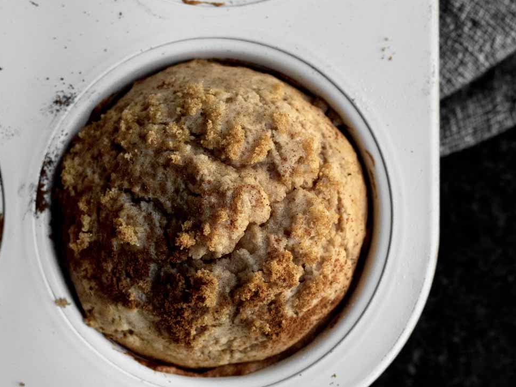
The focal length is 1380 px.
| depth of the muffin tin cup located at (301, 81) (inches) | 11.0 |
